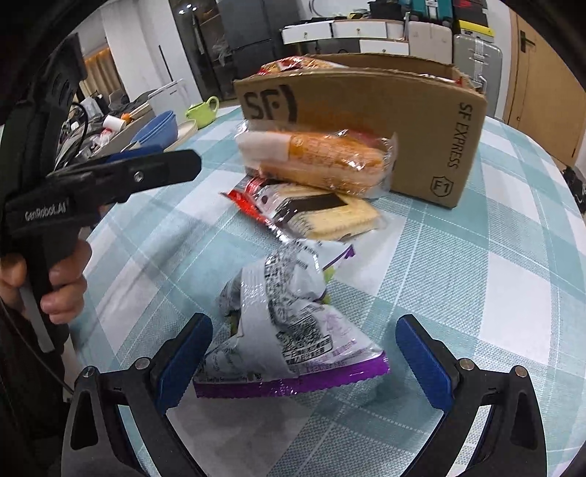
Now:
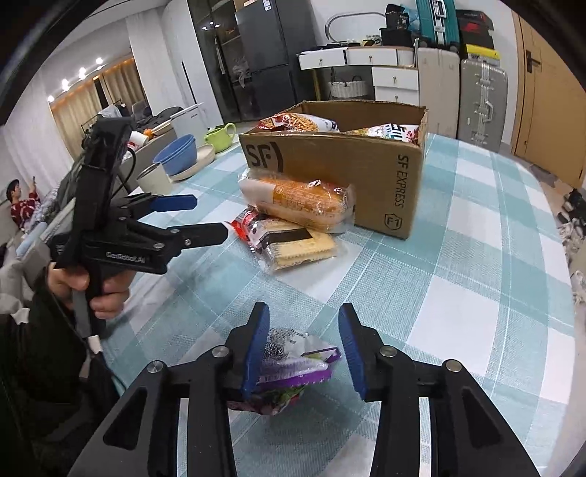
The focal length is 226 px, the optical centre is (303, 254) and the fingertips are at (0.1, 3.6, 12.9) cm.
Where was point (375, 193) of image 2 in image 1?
[422, 150]
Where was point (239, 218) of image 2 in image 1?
[240, 187]
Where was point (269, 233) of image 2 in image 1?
[289, 200]
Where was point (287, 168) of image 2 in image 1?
[303, 118]
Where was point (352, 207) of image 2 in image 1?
[393, 164]
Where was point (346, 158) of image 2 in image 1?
[387, 103]
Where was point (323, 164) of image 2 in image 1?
[352, 111]
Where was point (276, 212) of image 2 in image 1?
[292, 174]
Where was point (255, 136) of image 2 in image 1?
[258, 80]
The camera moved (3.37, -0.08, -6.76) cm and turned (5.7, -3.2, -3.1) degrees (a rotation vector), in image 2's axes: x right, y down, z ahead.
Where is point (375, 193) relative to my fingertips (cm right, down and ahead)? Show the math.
In image 1: (422, 150)
Lens distortion: too large to triangulate
Depth ≈ 21.0 cm
Right of the camera ≈ 7.2 cm
Down from the camera ≈ -6.0 cm
From the fingertips = (right, down, depth) - fingertips = (7.2, -6.0, 21.0) - (0.1, 3.6, 12.9) = (7.1, -9.6, 8.1) cm
Between the fingers? no
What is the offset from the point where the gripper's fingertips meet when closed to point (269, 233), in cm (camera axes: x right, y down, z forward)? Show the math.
In image 1: (289, 200)
Lens distortion: small
With the camera's turn undone = (289, 200) rotated by (-5.7, 3.2, 3.1) degrees = (304, 223)
Parallax in x = 304 - 269 = 35 px
Pixels from centre = 304 - 303 = 1 px
Depth = (focal length * move right - pixels from centre * move ahead) / parallax = (226 * 3.37 - 1 * (-6.76)) / 35 = (761.62 - (-6.76)) / 35 = 768.38 / 35 = 22.0 cm
Right of the camera = (x - centre x) * depth / focal length = (269 - 303) * 22.0 / 226 = -3.3 cm
Down from the camera = (y - centre y) * depth / focal length = (233 - 254) * 22.0 / 226 = -2.0 cm
From the fingertips = (right, down, depth) - fingertips = (-3.3, -2.0, 22.0) - (0.1, 3.6, 12.9) = (-3.4, -5.6, 9.1) cm
Between the fingers? no
